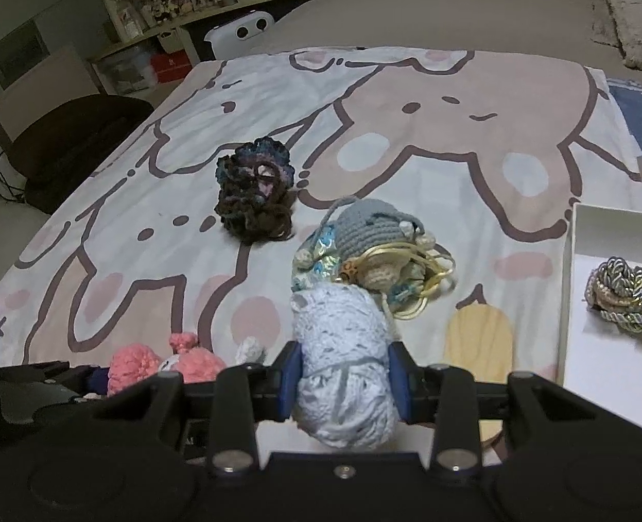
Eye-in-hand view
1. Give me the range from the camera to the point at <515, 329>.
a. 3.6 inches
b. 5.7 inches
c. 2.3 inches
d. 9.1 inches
d
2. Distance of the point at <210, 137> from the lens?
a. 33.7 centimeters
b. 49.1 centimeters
b
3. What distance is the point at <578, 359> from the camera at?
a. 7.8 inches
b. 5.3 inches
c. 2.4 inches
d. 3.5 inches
a
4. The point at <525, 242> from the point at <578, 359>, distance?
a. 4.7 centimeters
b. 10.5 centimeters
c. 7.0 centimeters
b
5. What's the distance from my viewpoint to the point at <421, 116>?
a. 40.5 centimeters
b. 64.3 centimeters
a
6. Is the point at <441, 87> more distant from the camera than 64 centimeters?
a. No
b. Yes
a
